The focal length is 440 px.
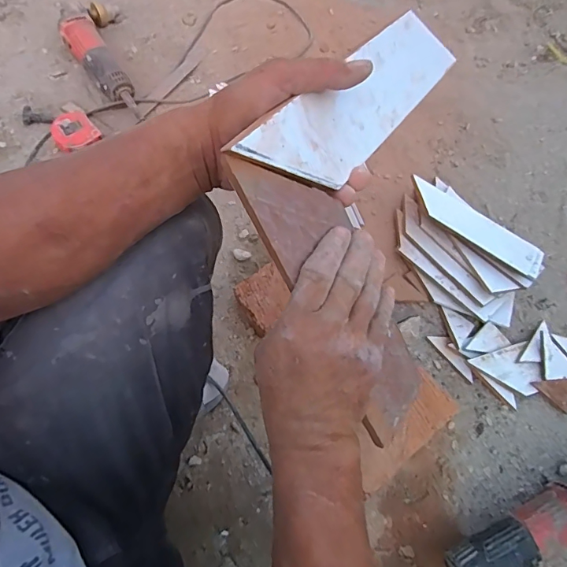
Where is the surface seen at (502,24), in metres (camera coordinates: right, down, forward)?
(0.537, -0.638, 1.027)

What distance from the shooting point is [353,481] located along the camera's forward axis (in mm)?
272

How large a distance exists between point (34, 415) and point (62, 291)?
10.9 centimetres

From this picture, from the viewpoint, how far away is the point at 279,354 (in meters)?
0.27

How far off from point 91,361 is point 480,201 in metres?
0.75

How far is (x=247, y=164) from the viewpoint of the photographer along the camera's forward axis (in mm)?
265

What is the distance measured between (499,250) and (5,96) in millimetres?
960

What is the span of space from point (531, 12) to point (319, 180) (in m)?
1.12

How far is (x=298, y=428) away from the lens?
278 millimetres

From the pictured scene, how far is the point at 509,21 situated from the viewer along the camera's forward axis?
1.03 m

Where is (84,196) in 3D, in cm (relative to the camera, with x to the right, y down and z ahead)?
(-12.4, -5.5, 27.9)

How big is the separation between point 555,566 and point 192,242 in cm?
63.4

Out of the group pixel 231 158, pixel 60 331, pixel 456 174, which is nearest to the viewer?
pixel 231 158

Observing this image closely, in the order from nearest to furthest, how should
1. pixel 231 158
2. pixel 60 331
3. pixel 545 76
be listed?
pixel 231 158
pixel 60 331
pixel 545 76

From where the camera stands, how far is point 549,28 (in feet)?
3.35

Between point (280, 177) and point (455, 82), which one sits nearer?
point (280, 177)

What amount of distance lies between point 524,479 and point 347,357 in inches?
20.37

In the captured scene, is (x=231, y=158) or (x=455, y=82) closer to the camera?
(x=231, y=158)

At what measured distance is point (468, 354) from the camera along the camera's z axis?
671 millimetres

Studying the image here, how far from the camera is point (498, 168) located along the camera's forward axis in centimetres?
85.9

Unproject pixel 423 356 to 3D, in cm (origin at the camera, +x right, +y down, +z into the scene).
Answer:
(22.2, 11.4, 70.3)

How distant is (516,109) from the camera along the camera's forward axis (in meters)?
0.92

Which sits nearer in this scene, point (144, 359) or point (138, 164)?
point (138, 164)
